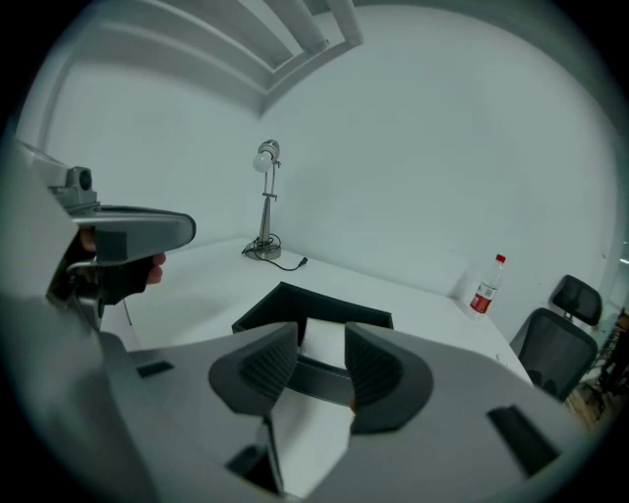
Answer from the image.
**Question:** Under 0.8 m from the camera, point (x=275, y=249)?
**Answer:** yes

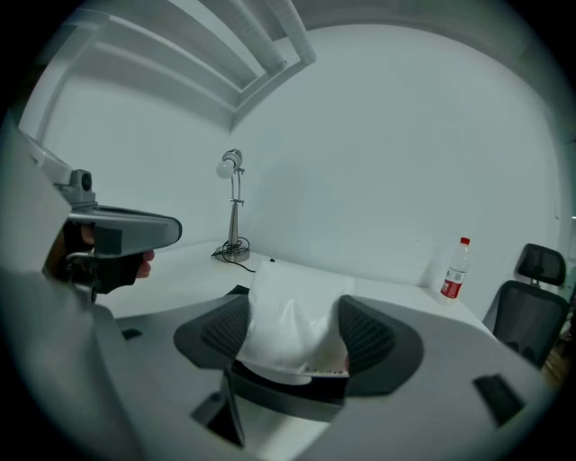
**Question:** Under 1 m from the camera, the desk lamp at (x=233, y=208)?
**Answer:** yes

